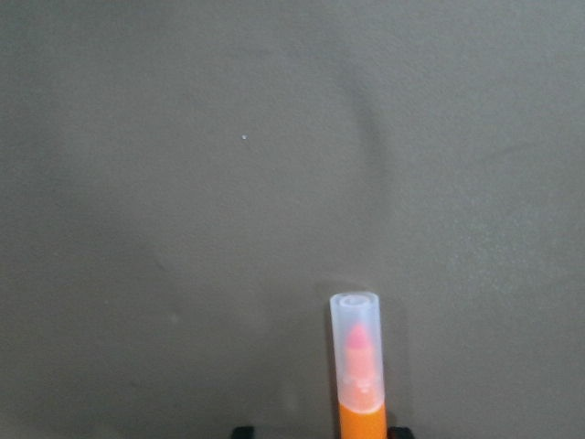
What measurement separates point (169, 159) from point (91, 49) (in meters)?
0.04

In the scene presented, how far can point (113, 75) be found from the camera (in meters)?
0.13

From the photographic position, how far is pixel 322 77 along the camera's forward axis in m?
0.13

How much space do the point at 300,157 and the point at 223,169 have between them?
0.081 feet

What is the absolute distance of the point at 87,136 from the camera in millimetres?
132

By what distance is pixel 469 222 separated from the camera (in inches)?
5.57

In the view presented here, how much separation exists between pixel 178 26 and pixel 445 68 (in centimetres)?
8.3

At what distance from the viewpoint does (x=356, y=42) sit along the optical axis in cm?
13.1

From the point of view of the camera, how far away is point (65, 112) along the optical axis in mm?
131

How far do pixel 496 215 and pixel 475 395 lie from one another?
65 mm

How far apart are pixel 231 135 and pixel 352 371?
0.278 ft

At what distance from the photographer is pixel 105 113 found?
5.16 inches

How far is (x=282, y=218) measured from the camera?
13.9cm

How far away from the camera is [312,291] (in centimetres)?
14.3

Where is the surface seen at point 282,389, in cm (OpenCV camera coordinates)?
(-0.4, 5.8, 14.8)

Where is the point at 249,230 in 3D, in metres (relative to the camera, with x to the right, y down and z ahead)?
(-0.014, 0.003, 0.139)

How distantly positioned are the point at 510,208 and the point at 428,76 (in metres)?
0.05

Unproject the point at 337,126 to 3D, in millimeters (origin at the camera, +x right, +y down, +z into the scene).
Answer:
(14, -30, 135)
